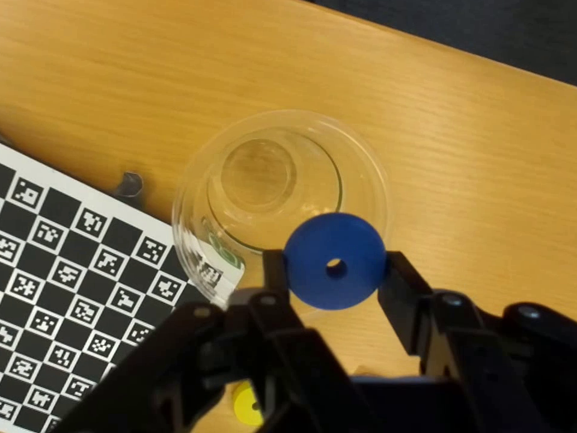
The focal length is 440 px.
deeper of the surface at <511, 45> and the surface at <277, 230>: The surface at <511, 45>
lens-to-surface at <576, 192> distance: 32.4 cm
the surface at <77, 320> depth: 28.3 cm
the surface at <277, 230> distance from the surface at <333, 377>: 19.8 cm
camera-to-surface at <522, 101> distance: 29.8 cm
